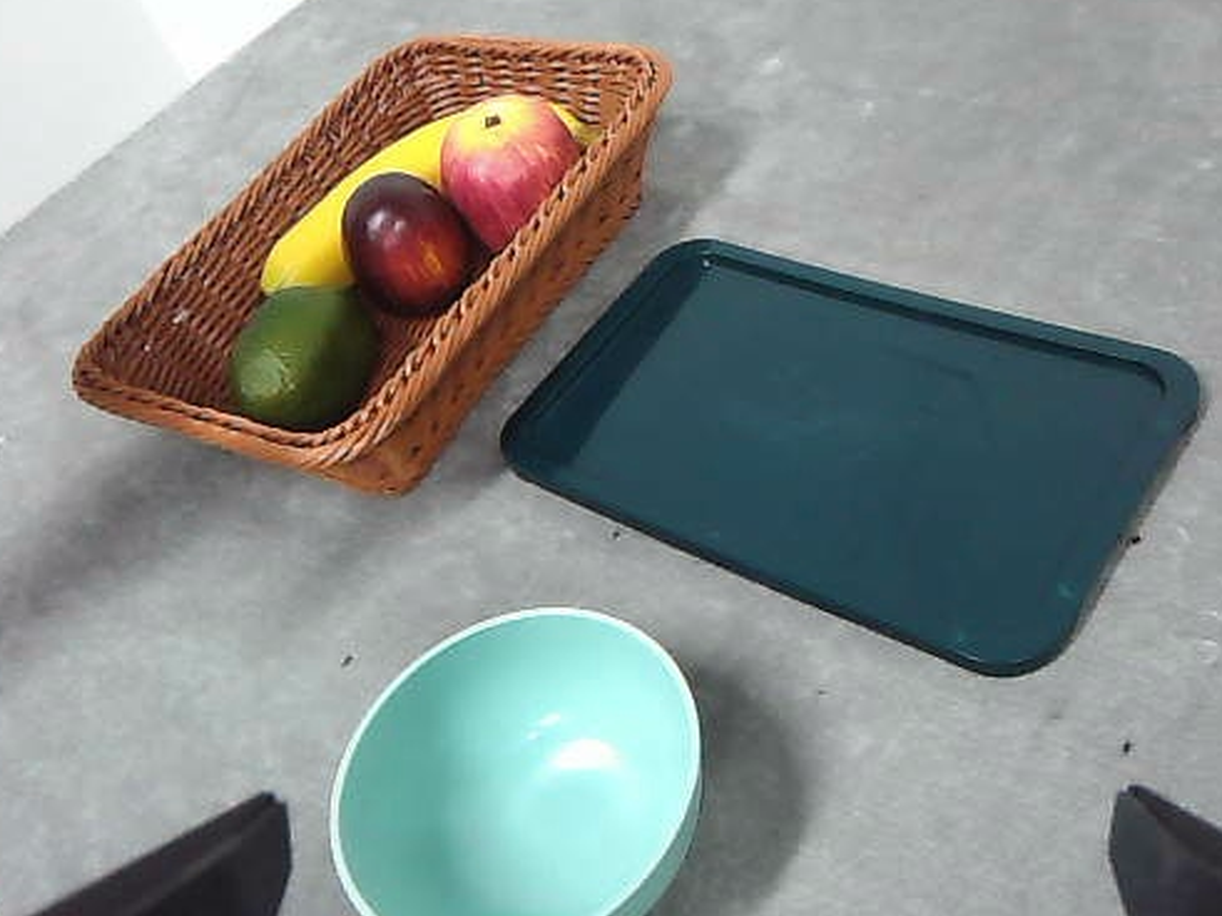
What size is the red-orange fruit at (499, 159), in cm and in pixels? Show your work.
Real size ≈ 6.7 cm
Edge pixels: (459, 209), (547, 101)
Size in the image = sqrt((547 - 459)^2 + (209 - 101)^2) = 139 px
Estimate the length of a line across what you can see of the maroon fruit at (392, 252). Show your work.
Real size ≈ 5.7 cm
Edge pixels: (357, 276), (455, 211)
Size in the image = sqrt((455 - 357)^2 + (276 - 211)^2) = 118 px
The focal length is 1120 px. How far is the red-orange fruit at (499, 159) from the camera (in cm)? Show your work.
Depth = focal length * real size / size in the image = 1120 * 6.7 / 139 = 54.0 cm
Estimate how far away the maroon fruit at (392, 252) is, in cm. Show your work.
Depth = focal length * real size / size in the image = 1120 * 5.7 / 118 = 54.1 cm
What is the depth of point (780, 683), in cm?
41.2
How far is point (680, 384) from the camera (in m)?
0.513
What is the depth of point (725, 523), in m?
0.458
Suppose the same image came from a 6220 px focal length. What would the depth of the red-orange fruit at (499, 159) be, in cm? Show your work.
Depth = focal length * real size / size in the image = 6220 * 6.7 / 139 = 299.8 cm
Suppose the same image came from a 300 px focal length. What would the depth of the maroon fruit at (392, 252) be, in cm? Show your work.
Depth = focal length * real size / size in the image = 300 * 5.7 / 118 = 14.5 cm
